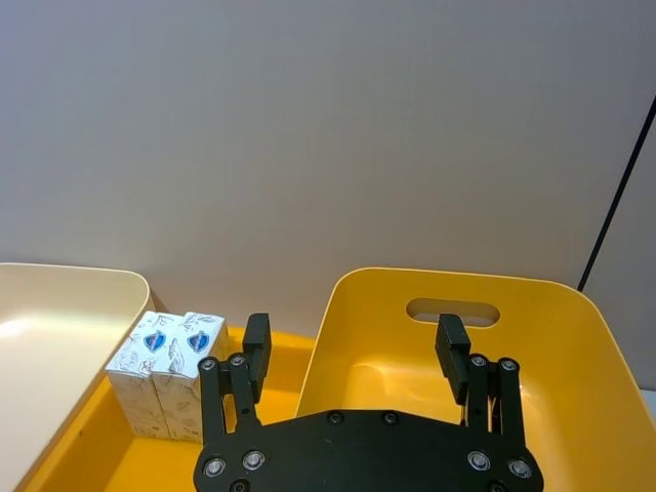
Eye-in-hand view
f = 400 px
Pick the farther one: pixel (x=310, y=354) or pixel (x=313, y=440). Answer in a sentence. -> Comparing pixel (x=313, y=440) and pixel (x=310, y=354), the more distant object is pixel (x=310, y=354).
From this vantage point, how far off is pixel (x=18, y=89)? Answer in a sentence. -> Pixel (x=18, y=89) has a depth from the camera of 31.9 centimeters.
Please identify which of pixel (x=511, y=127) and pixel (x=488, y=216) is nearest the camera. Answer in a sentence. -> Of pixel (x=511, y=127) and pixel (x=488, y=216), the lower depth value goes to pixel (x=511, y=127).
